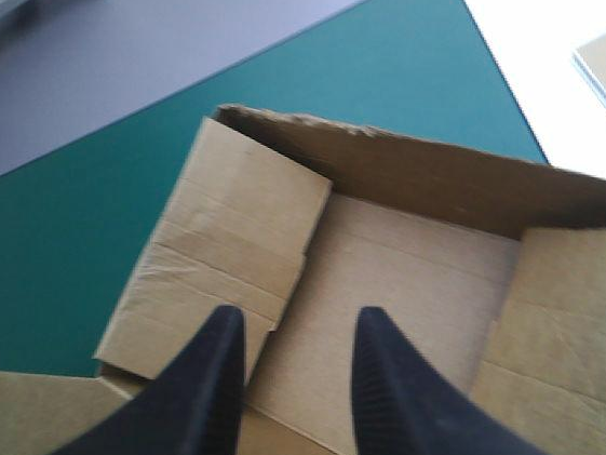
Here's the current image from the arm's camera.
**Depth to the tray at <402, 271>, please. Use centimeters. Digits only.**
39.3

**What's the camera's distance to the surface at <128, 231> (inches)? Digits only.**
19.8

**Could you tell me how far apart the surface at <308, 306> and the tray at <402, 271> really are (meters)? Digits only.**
0.076

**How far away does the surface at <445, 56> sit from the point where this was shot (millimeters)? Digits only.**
429

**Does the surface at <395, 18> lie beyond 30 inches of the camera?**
no

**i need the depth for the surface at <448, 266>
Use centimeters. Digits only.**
38.2

